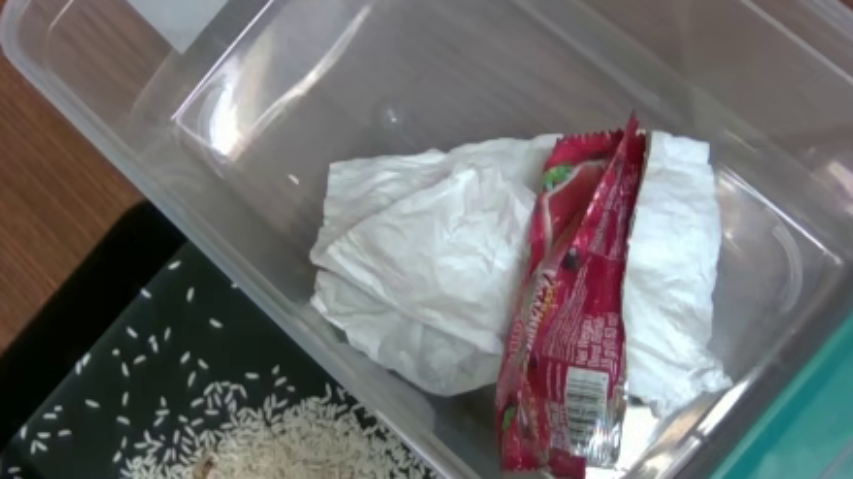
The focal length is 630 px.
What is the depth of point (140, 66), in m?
0.29
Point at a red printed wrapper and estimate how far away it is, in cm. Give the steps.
Pixel: (563, 363)
Edges: (552, 473), (586, 137)
Size in the image = sqrt((586 - 552)^2 + (473 - 137)^2) = 338 px
Real size ≈ 12.8 cm
Depth = focal length * real size / size in the image = 630 * 12.8 / 338 = 23.9 cm
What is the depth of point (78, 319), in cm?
29.4
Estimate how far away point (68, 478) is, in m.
0.31
